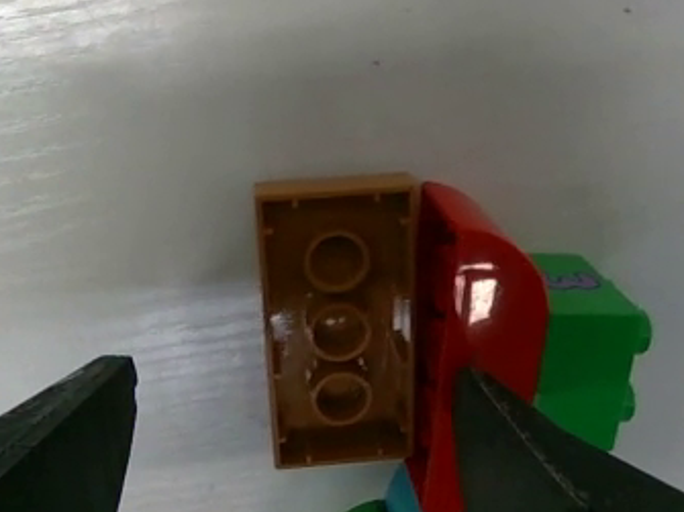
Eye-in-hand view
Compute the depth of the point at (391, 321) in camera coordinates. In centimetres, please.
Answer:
16.8 centimetres
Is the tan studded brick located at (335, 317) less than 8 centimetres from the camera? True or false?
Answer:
false
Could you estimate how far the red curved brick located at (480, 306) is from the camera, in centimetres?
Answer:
14.7 centimetres
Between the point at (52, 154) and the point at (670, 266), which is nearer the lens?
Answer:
the point at (52, 154)
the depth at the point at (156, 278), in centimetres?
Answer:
17.0 centimetres
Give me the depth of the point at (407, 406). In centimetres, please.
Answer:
17.2 centimetres
